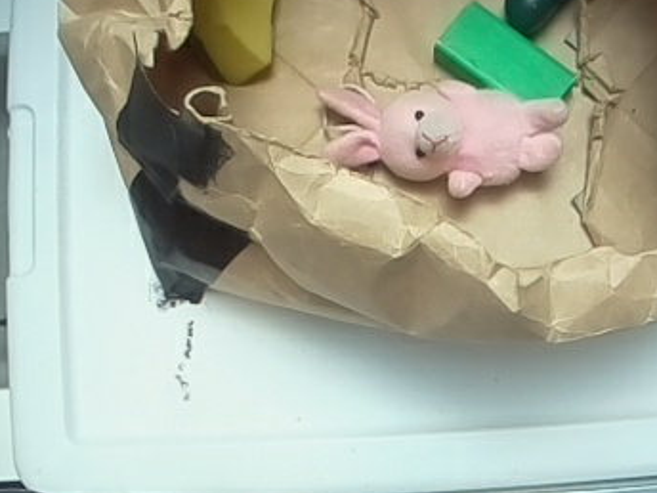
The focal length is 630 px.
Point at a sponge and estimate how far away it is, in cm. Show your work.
Location: (501, 50)
Opposite edges: (449, 27), (552, 101)
Apparent size = √((552 − 449)² + (101 − 27)²) = 127 px
True size ≈ 5.8 cm
Depth = focal length × true size ÷ apparent size = 630 × 5.8 ÷ 127 = 28.8 cm
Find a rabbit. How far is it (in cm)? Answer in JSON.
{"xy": [444, 130], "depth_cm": 26.4}
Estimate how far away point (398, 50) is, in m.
0.296
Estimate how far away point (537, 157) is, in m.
0.274
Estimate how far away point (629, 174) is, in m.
0.281
